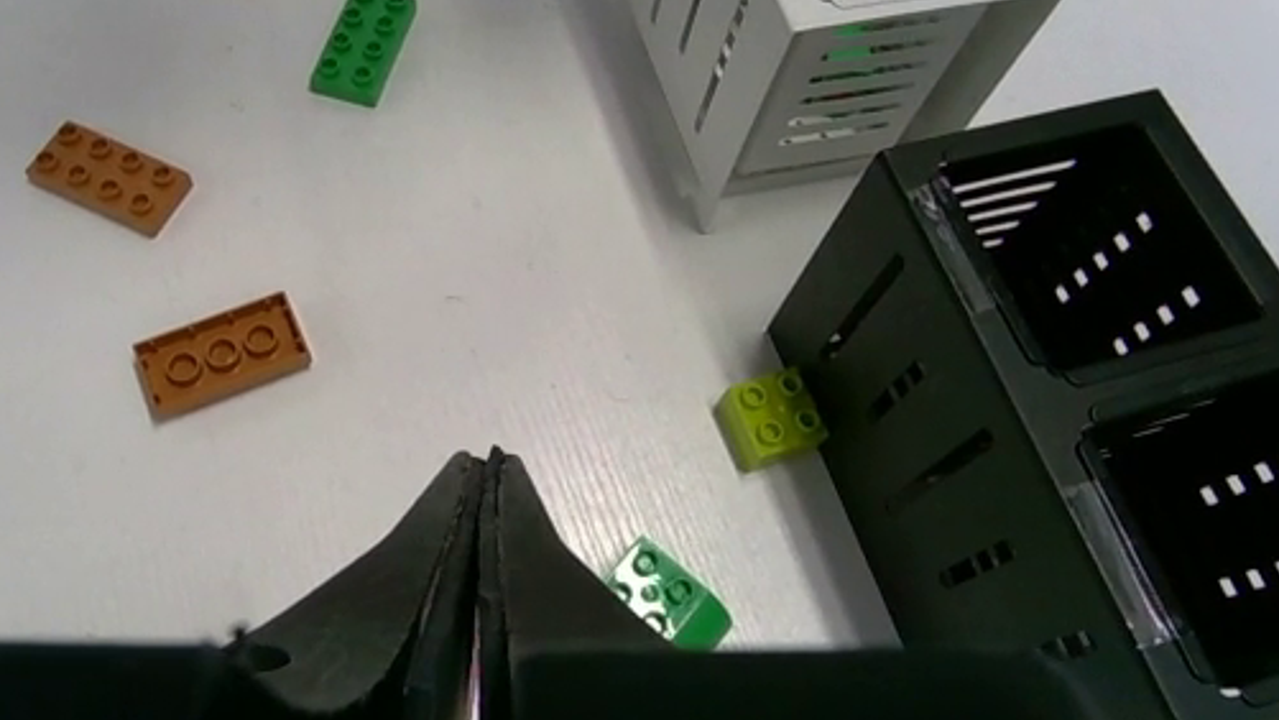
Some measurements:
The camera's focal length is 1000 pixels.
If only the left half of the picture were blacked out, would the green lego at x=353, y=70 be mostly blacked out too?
Yes
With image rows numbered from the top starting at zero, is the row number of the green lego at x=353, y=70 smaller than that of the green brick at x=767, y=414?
Yes
